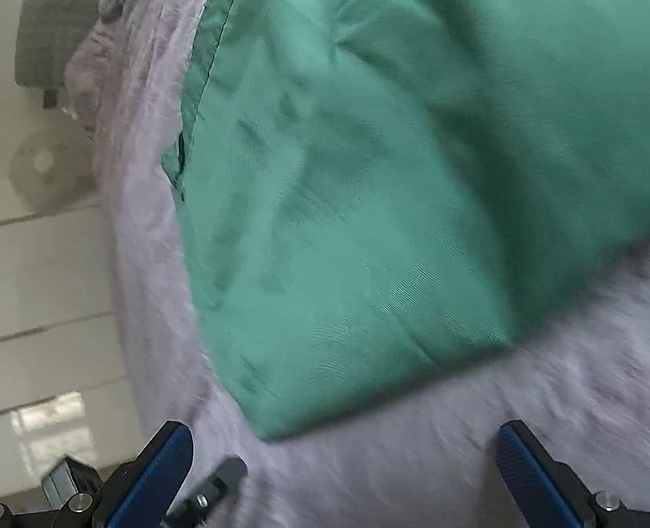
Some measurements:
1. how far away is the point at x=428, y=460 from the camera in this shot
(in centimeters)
12cm
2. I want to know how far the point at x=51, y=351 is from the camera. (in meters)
1.33m
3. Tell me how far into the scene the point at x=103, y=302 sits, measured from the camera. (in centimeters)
160cm
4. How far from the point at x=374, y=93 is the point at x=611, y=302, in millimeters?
97mm
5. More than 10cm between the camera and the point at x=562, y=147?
no
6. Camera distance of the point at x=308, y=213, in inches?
6in
